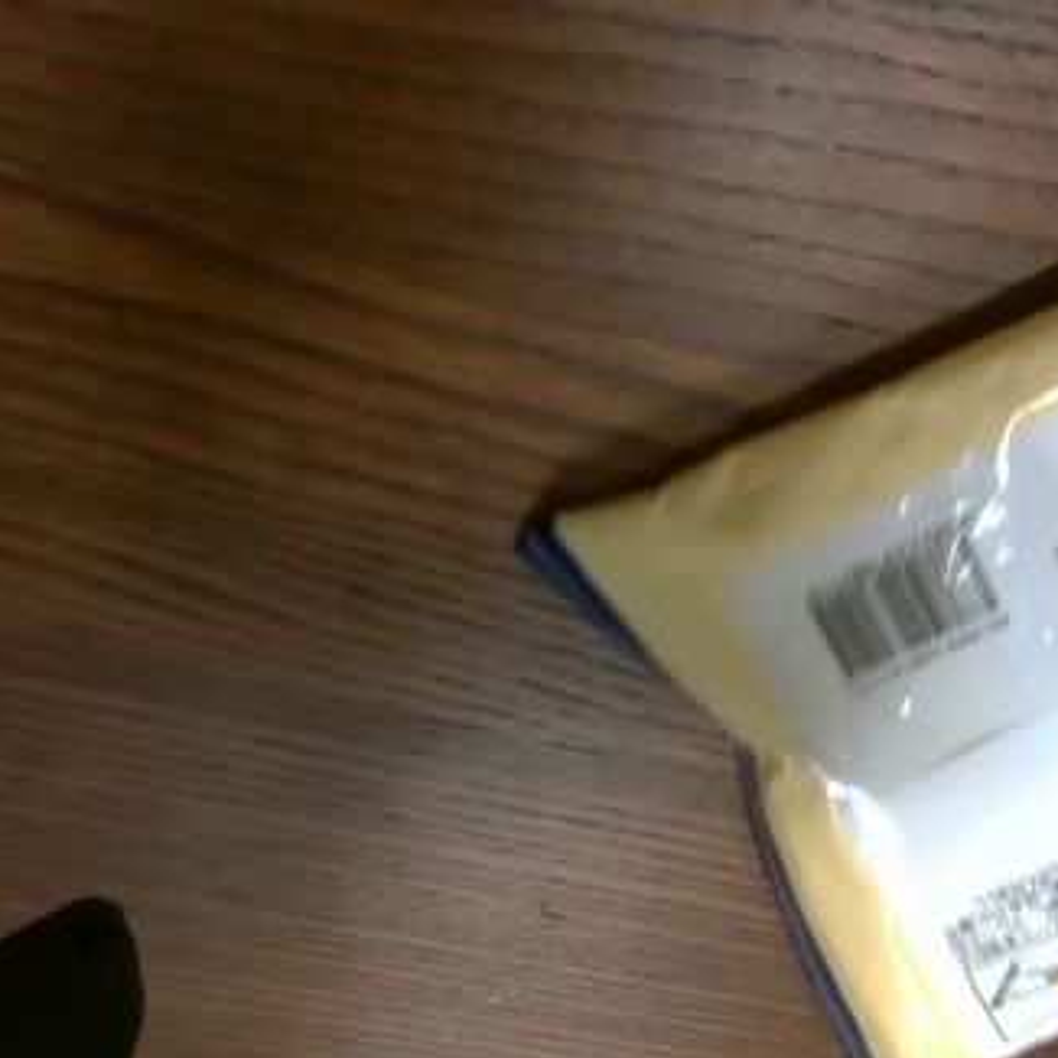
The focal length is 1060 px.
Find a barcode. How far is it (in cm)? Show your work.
Location: (913, 597)
Endpoints: (824, 639), (977, 565)
Size in pixels = √((977 − 824)² + (639 − 565)²) = 170 px
Real size ≈ 2.6 cm
Distance = focal length × real size / size in pixels = 1060 × 2.6 / 170 = 16.2 cm
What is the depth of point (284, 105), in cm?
14.7
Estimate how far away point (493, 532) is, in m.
0.176
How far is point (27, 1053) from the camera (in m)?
0.078
